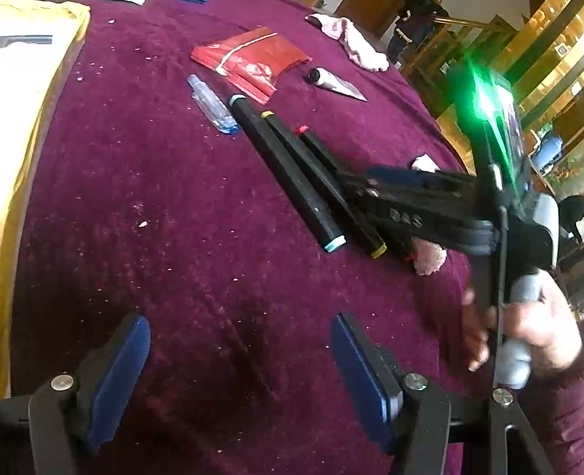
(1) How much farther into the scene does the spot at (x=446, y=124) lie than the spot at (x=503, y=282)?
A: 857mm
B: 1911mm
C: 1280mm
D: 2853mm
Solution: B
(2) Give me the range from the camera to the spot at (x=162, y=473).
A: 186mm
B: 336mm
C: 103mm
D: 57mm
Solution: C
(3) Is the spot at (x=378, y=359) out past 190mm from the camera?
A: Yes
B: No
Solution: B
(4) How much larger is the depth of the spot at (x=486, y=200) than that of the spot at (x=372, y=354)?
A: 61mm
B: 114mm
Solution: A
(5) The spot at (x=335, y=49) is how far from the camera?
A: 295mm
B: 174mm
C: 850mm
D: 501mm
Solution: D
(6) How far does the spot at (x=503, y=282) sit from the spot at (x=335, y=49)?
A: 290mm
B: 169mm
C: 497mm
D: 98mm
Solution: C
